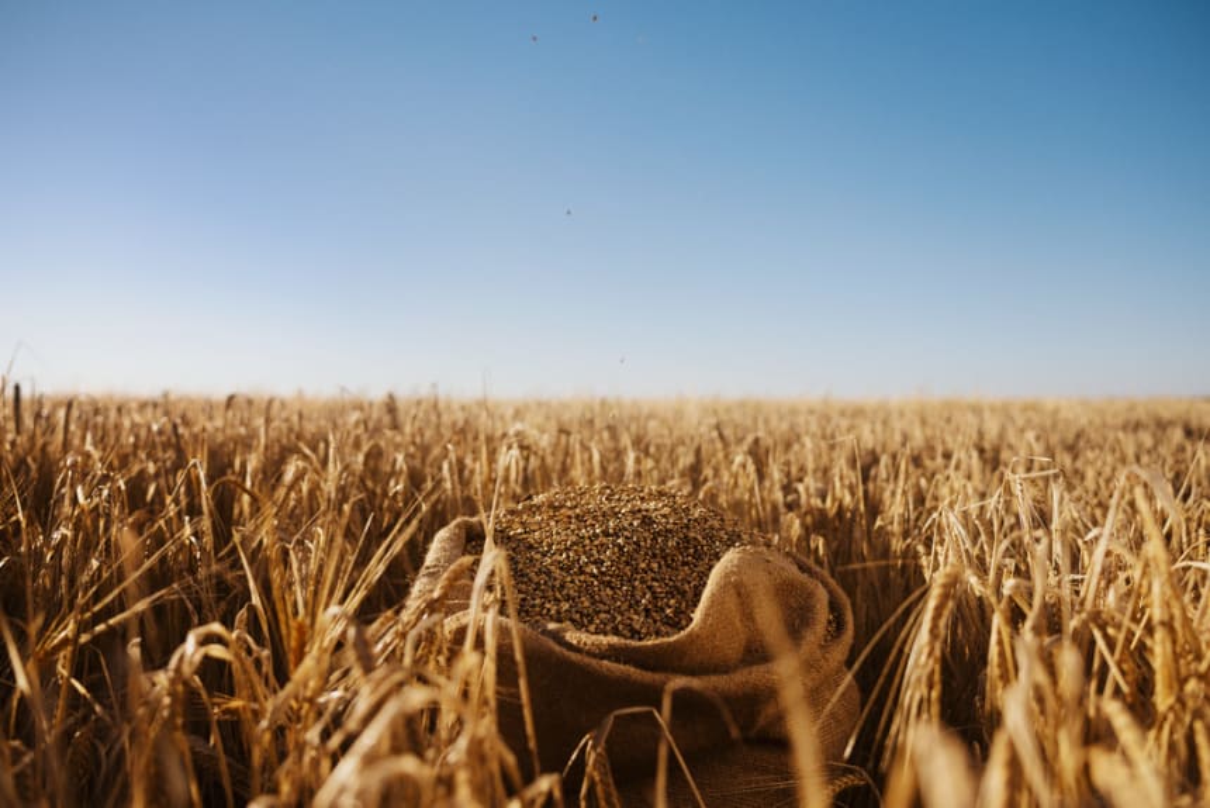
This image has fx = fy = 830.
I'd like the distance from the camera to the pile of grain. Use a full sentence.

Relative to the camera, the pile of grain sits at a depth of 921 millimetres.

